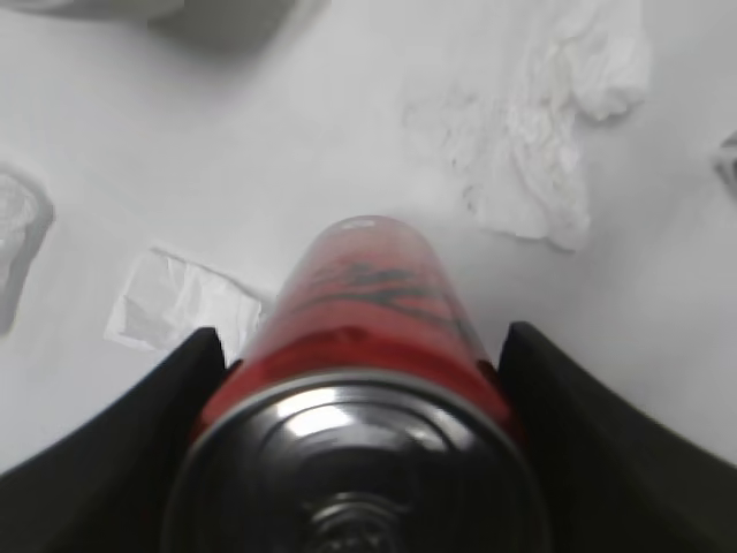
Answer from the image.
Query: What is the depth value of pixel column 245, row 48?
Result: Around 24.2 centimetres
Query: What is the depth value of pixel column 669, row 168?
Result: Around 23.5 centimetres
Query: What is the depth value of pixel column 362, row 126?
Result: Around 24.5 centimetres
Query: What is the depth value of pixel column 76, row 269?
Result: Around 27.8 centimetres
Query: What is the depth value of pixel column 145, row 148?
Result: Around 25.9 centimetres
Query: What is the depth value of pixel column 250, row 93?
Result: Around 24.7 centimetres
